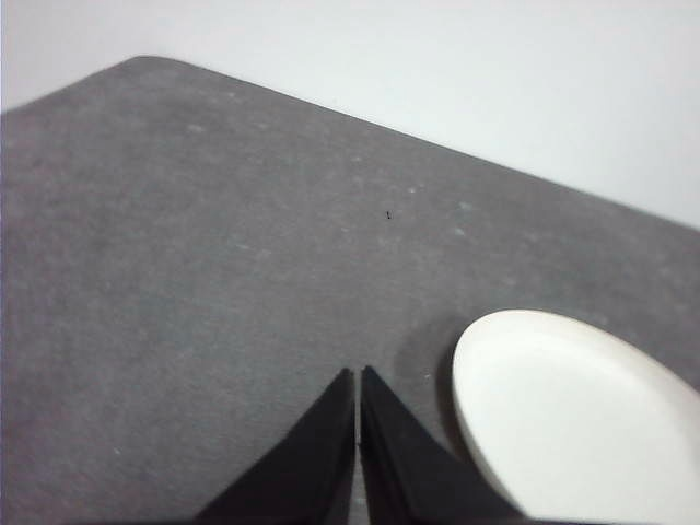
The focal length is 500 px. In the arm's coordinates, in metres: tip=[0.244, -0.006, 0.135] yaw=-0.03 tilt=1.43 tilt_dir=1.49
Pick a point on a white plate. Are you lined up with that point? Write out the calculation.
White plate: pixel (574, 422)
Spot straight below the gripper: below the picture
Gap right in the picture: about 0.180 m
Gap up in the picture: about 0.134 m
Picture right, in the arm's axes = (cos(yaw), sin(yaw)) = (cos(-0.03), sin(-0.03)) = (1.000, -0.030)
Picture up, in the arm's axes = (-sin(yaw), cos(yaw)) = (0.030, 1.000)
Move = gap right * picture right + gap up * picture up = 0.180 * (1.000, -0.030) + 0.134 * (0.030, 1.000) = (0.184, 0.129) m
Goal = tip + move = (0.244, -0.006) + (0.184, 0.129) = (0.428, 0.123) m
Distance to move = sqrt(0.184^2 + 0.129^2) = 0.225 m
Lined up (within 0.02 m)? 0.225 >= 0.02, so no
